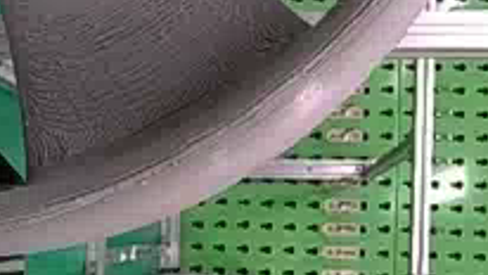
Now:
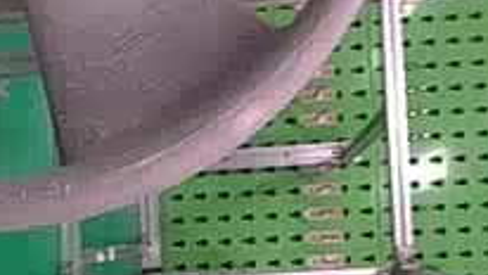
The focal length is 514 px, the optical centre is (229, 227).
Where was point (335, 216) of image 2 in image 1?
[352, 233]
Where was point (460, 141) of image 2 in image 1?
[483, 168]
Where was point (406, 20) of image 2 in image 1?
hidden
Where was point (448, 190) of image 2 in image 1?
[467, 216]
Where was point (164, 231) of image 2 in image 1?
[184, 233]
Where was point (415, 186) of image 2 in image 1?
[435, 209]
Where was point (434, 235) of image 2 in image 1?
[449, 260]
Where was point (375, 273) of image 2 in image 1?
out of view
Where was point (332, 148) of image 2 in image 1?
[355, 165]
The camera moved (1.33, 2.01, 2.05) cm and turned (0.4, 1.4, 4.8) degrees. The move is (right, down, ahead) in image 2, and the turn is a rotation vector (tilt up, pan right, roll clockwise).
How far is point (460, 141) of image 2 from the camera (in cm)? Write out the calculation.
Match in image 1: (483, 168)
Lens distortion: small
Without the rotation = (483, 168) rotated by (-0.4, -1.4, -4.8) degrees = (462, 152)
Shift in y = 152 − 141 = 11 px
Pixels from centre = 152 − 227 = -75 px
Depth = (focal length × move down − pixels from centre × move ahead) / shift = (514 × 2.01 − (-75) × 2.05) / 11 = (1033.14 − (-153.75)) / 11 = 1186.89 / 11 = 107.9 cm
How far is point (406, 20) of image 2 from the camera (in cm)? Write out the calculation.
Match in image 1: hidden, so can't triangulate
Depth ≈ 107.8 cm
